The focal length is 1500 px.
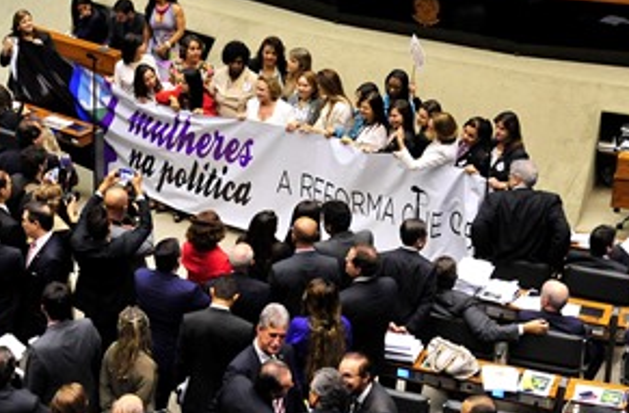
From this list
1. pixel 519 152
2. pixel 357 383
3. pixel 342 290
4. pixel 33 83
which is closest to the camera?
pixel 357 383

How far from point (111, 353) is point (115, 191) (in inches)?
57.0

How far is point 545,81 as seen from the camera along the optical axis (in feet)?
47.1

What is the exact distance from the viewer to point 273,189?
12.5 meters

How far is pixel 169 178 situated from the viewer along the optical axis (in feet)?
42.7

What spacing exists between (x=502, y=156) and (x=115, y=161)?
3.67 meters

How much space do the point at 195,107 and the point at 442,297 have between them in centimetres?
402

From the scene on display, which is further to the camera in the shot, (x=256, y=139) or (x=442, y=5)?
(x=442, y=5)

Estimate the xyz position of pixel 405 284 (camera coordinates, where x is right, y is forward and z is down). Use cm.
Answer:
(57, 951, 49)

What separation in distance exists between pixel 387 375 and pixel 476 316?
0.69 metres

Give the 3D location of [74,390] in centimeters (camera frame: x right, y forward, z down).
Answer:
(-110, 688, 85)

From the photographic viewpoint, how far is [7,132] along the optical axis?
11.7 metres

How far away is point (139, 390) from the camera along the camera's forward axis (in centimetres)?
813

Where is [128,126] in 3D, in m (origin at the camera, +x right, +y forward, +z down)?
(-1.63, 13.09, -0.70)

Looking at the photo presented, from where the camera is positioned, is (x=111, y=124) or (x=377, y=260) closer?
(x=377, y=260)

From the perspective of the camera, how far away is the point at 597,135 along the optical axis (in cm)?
1407

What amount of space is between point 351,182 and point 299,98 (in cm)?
89

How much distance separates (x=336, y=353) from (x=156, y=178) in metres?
5.16

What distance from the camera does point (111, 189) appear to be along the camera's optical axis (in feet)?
30.4

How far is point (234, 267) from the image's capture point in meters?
8.84

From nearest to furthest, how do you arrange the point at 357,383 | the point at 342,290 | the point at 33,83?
the point at 357,383 → the point at 342,290 → the point at 33,83

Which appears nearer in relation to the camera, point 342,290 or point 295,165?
point 342,290

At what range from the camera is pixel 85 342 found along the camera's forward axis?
8054mm
